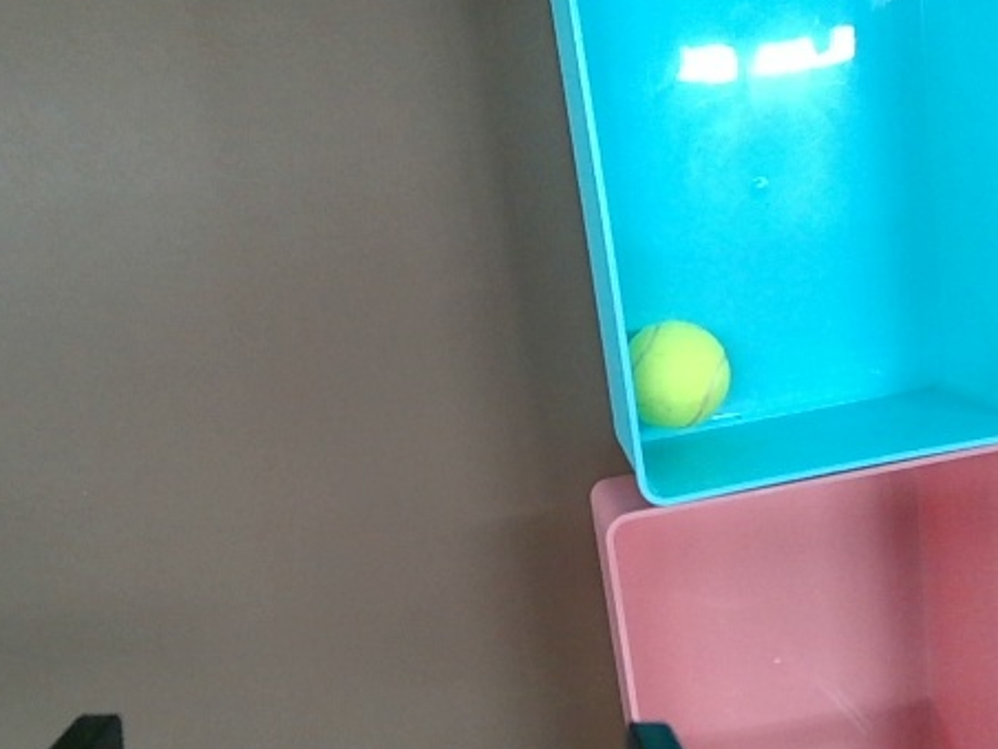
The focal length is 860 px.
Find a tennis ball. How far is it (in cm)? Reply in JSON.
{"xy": [681, 361], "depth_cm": 50.9}
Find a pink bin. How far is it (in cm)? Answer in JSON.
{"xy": [826, 635], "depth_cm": 59.3}
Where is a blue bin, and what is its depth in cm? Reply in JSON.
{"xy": [813, 82], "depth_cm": 52.2}
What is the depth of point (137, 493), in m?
0.57
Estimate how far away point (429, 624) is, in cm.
59.0
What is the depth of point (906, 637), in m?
0.59
